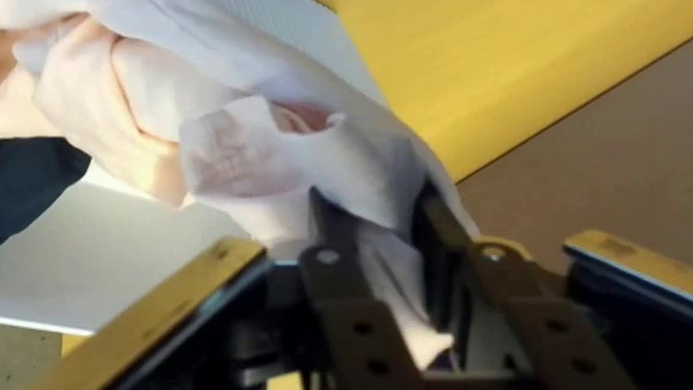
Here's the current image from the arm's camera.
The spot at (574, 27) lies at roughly 601 millimetres from the camera.
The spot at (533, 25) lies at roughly 585 millimetres from the camera.
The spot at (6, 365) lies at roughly 618 millimetres from the camera.
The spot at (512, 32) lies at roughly 586 millimetres from the camera.
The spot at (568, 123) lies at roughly 684 millimetres from the camera.
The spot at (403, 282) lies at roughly 149 millimetres from the camera.
